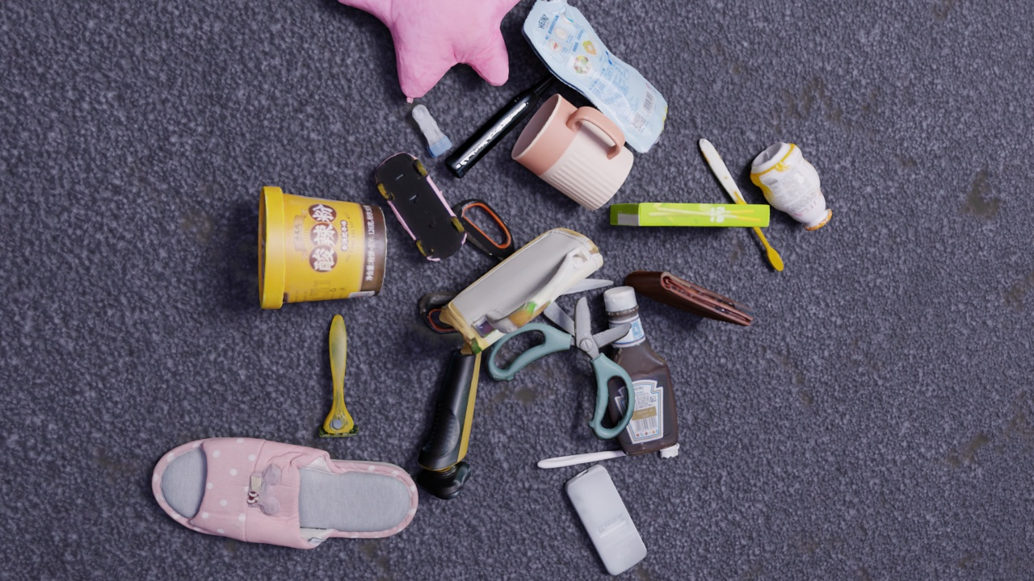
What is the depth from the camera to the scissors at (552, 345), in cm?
83.4
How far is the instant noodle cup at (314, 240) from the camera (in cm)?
73.6
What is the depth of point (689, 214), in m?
0.825
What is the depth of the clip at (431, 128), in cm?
79.2
